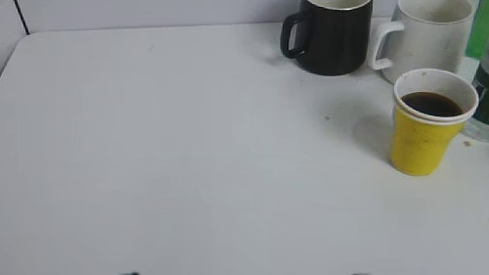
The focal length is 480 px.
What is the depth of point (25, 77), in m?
0.602
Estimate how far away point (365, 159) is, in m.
0.492
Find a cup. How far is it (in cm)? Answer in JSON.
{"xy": [333, 18], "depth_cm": 54.1}
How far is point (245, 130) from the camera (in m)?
0.525
